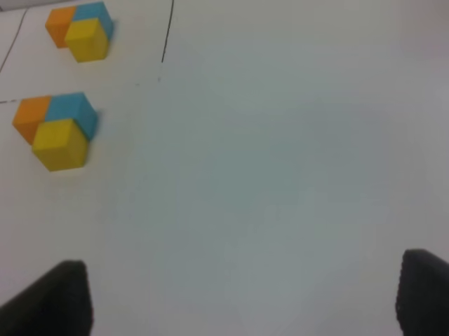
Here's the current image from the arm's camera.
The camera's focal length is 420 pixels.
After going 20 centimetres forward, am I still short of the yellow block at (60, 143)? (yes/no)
Yes
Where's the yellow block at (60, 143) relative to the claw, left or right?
Left
